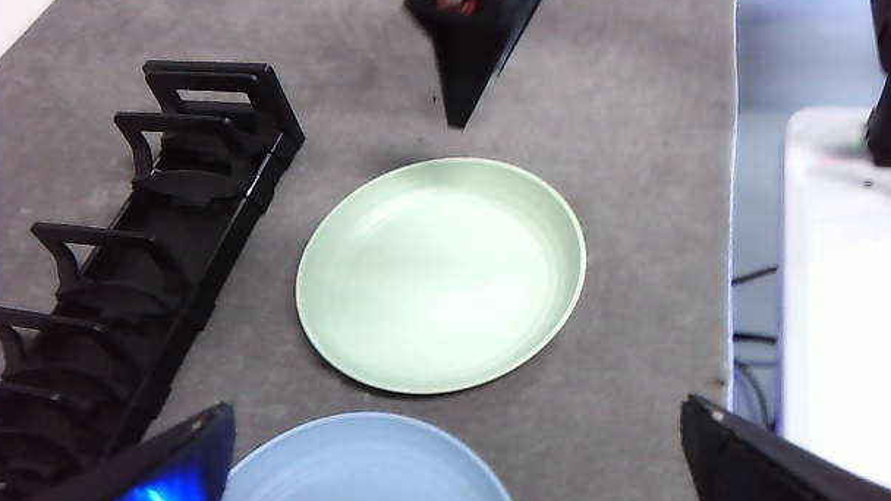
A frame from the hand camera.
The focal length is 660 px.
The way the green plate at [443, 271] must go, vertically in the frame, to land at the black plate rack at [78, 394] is down.
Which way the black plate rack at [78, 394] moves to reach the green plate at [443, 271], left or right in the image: right.
